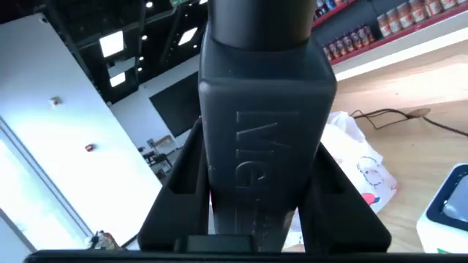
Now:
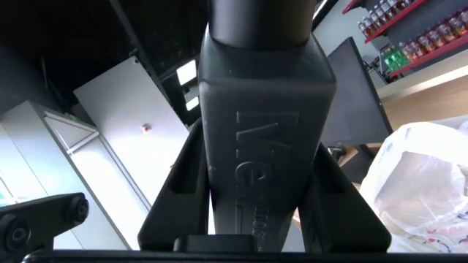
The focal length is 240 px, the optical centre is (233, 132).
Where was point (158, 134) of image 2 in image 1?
[70, 109]
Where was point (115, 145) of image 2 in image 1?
[12, 123]
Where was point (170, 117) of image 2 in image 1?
[87, 92]
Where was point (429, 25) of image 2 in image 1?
[337, 35]
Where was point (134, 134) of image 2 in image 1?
[38, 109]
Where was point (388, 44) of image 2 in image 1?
hidden
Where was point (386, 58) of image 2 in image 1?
hidden
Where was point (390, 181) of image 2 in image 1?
hidden
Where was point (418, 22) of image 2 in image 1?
[330, 31]
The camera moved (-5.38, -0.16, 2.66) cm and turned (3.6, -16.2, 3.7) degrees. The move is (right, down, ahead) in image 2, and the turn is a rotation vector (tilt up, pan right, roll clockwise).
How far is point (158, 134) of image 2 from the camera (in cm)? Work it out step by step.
Match in image 1: (70, 109)
Lens distortion: small
With the camera's turn undone = (70, 109) rotated by (-3.6, 16.2, -3.7) degrees = (155, 133)
Shift in x = 155 − 158 = -3 px, too small to triangulate
Depth ≈ 375.9 cm
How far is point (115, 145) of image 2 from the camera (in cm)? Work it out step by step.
Match in image 1: (12, 123)
Lens distortion: small
With the camera's turn undone = (12, 123) rotated by (-3.6, 16.2, -3.7) degrees = (114, 148)
Shift in y = 148 − 145 = 3 px, too small to triangulate
Depth ≈ 359.2 cm
